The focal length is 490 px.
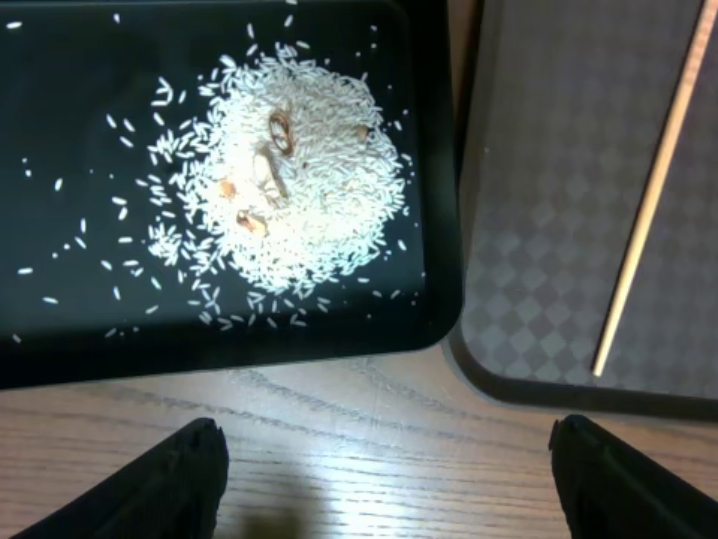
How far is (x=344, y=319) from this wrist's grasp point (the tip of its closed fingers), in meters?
0.167

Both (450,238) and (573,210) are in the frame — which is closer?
(450,238)

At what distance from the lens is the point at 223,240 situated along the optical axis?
0.836 feet

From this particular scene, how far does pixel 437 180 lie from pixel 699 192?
0.520 ft

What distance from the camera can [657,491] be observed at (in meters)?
0.061

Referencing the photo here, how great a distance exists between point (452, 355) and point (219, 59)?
195mm

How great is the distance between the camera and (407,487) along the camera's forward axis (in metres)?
0.273

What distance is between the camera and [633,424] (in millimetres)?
279

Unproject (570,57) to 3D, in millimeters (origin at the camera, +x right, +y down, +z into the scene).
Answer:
(116, -116, 259)

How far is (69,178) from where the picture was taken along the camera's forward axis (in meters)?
0.250

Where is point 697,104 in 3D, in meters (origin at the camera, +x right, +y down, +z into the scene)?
(0.194, -0.095, 0.265)

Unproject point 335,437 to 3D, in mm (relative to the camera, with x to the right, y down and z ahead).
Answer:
(-12, 93, 269)

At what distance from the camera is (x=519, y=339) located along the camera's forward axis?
0.269 metres

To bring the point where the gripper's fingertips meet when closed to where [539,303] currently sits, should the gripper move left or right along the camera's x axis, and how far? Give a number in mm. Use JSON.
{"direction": "right", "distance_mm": 97}

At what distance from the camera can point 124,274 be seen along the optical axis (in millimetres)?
254

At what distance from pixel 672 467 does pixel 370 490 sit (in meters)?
0.184

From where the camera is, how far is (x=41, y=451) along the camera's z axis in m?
0.261

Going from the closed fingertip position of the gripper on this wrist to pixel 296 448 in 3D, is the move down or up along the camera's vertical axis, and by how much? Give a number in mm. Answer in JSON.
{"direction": "down", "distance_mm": 64}

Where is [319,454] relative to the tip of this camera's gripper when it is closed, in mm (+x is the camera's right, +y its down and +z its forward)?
(-26, 68, 174)

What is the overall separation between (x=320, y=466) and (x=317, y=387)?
4.5 centimetres

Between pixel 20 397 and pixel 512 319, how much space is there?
0.867ft

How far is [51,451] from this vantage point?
26.2cm

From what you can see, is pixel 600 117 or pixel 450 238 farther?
pixel 600 117
